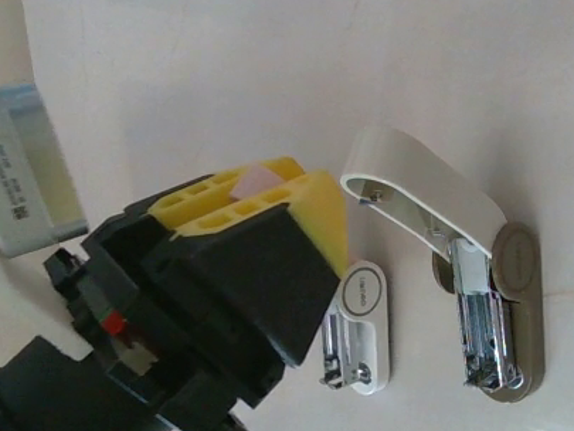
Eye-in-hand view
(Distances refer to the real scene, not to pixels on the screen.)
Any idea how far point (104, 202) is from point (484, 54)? about 17in
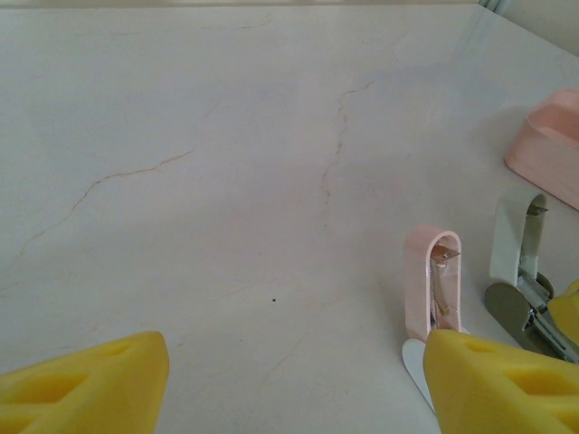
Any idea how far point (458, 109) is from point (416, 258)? about 11in
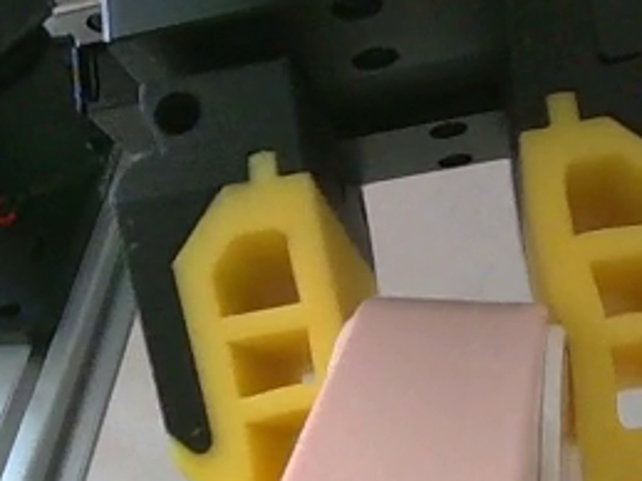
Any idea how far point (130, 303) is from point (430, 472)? about 13in
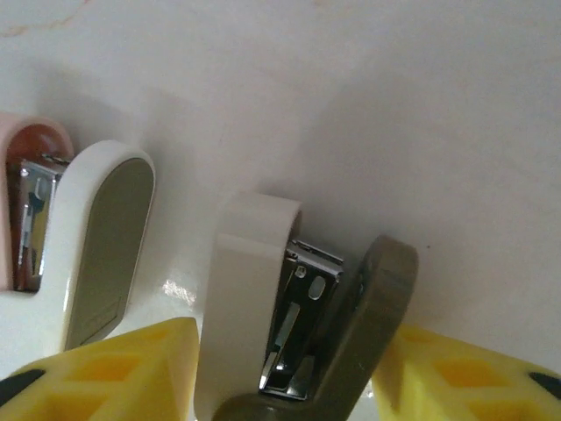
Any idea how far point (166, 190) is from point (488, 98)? about 3in
